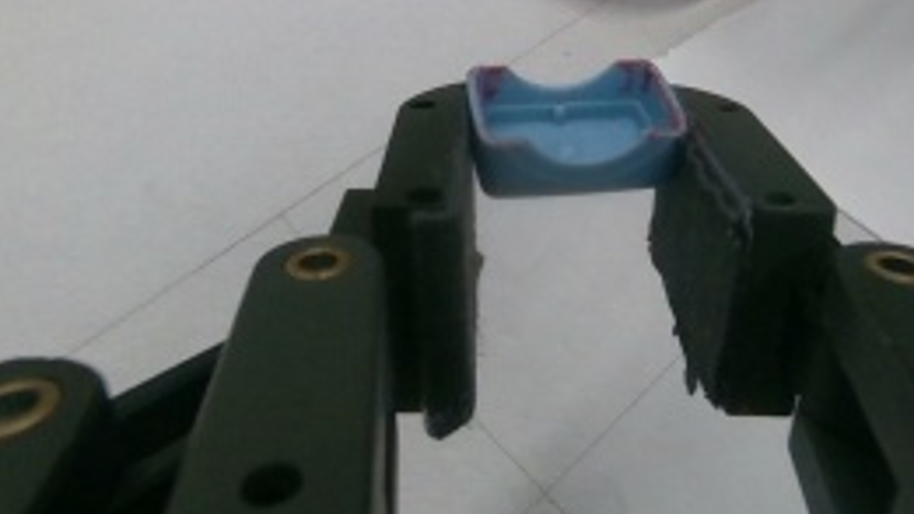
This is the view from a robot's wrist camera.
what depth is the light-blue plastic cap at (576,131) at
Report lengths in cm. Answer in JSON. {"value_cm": 8.4}
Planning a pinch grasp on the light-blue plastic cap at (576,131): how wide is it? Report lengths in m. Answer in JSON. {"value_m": 0.013}
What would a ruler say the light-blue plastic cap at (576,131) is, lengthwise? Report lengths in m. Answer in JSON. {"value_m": 0.023}
